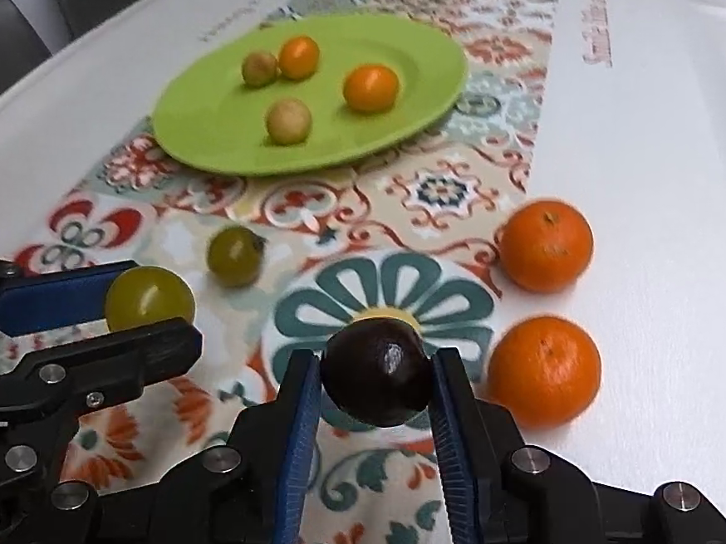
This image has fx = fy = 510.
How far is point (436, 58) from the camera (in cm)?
34.1
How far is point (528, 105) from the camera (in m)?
0.317
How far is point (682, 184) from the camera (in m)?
0.249
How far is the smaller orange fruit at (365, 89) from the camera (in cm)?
30.4
